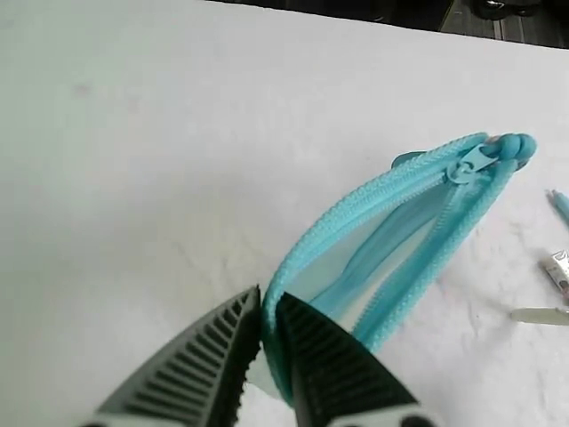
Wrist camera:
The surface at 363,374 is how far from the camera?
0.097 m
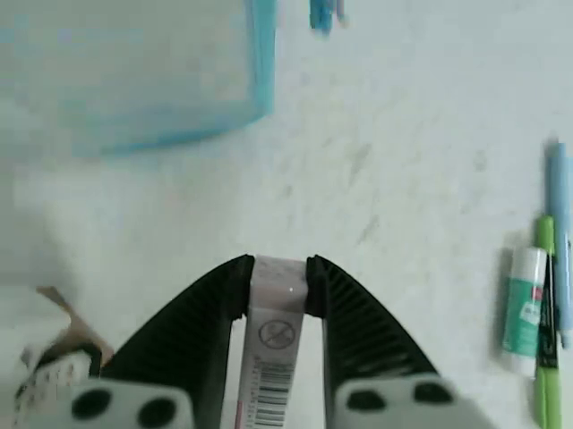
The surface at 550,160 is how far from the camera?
0.300 m
